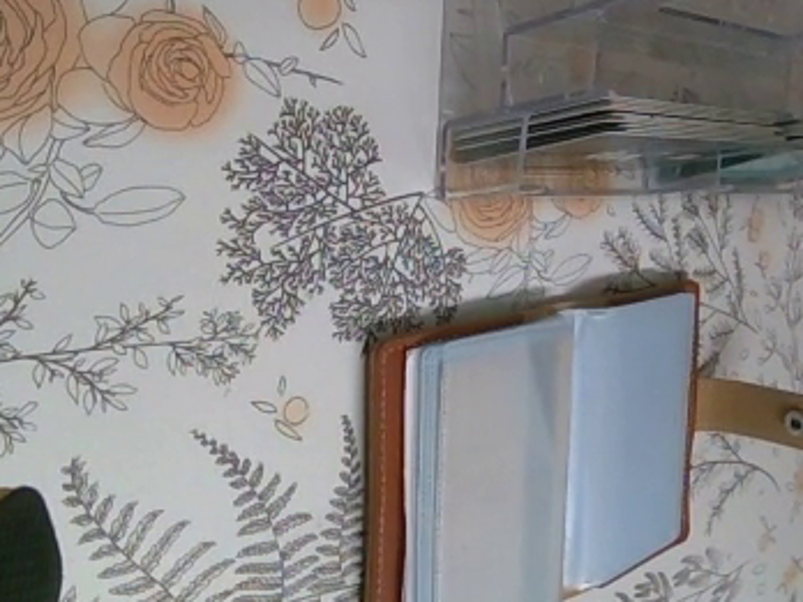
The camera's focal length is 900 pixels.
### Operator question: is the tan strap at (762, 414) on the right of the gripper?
yep

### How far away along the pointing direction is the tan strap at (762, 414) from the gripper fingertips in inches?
8.1 in

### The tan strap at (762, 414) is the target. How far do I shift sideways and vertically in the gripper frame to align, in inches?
right by 4.7 in, down by 6.1 in

